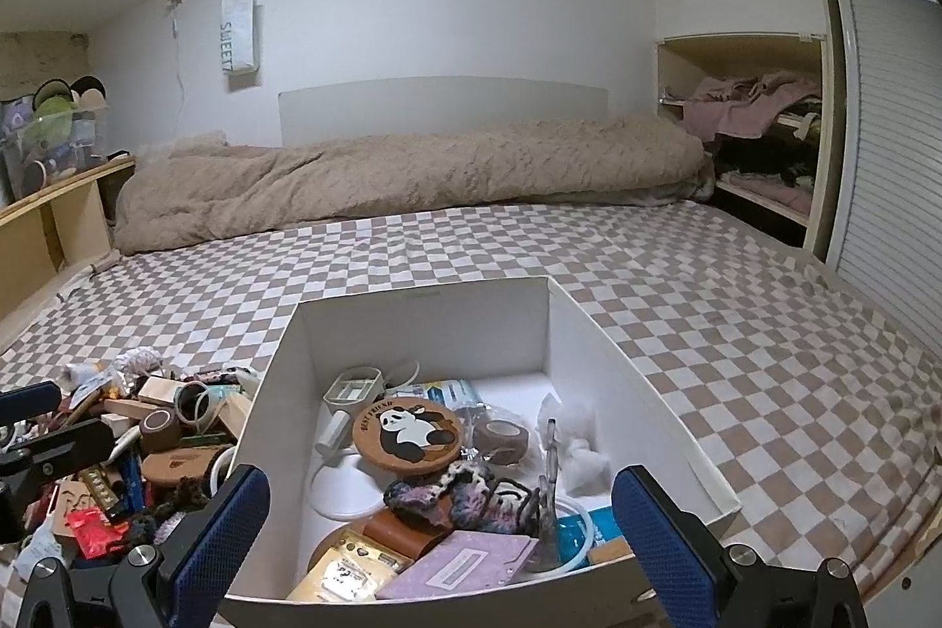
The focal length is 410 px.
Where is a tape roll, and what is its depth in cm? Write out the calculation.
Location: (503, 443)
Edges: (472, 435), (526, 449)
Size in the image = √((526 - 472)² + (449 - 435)²) = 56 px
True size ≈ 4.6 cm
Distance from the camera = focal length · true size / size in the image = 410 · 4.6 / 56 = 33.7 cm
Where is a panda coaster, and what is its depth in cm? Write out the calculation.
Location: (404, 434)
Edges: (352, 436), (460, 436)
Size in the image = 460 - 352 = 108 px
True size ≈ 9.1 cm
Distance from the camera = focal length · true size / size in the image = 410 · 9.1 / 108 = 34.5 cm
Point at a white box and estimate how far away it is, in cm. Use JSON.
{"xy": [521, 340], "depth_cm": 43.4}
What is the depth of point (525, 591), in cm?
13.8
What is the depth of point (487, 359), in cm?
44.0
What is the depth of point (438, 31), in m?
1.025
